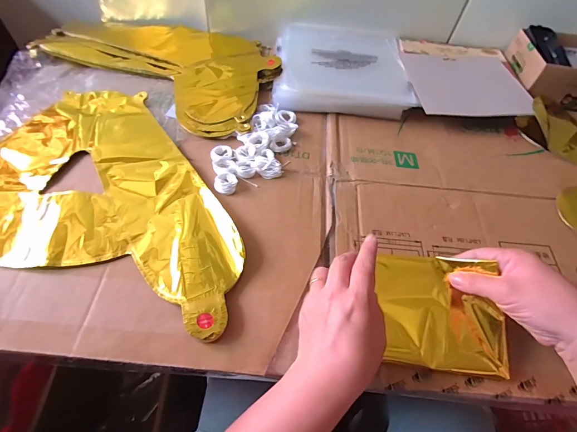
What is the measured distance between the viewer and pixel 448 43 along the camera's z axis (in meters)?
0.629

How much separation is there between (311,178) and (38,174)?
0.351 metres

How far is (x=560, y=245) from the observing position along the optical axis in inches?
15.88

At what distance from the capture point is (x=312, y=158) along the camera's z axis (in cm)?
45.7

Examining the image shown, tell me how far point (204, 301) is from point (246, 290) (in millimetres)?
45

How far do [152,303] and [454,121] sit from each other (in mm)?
510

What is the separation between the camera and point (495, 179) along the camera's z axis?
45.9 centimetres

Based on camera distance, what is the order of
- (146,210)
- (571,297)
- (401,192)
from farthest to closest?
(401,192) > (146,210) > (571,297)

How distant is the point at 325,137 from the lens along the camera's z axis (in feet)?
1.591

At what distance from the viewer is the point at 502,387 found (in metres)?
0.312

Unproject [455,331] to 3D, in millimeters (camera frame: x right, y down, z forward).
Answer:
(167, 116, 322)

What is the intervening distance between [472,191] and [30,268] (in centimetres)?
54.1

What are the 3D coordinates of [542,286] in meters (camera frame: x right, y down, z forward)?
(0.218, 0.060, 0.276)

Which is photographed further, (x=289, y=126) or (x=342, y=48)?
(x=342, y=48)

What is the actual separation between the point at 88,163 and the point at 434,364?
461 mm

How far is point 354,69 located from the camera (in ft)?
1.792

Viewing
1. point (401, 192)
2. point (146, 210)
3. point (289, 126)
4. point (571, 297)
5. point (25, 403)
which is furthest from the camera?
point (25, 403)

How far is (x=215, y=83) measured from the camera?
1.694 feet

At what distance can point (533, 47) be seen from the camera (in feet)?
1.805

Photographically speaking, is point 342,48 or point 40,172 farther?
point 342,48

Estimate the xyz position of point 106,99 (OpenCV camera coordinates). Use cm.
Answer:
(-27.8, -17.8, 49.1)

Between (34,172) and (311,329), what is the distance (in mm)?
397

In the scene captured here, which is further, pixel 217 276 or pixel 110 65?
pixel 110 65
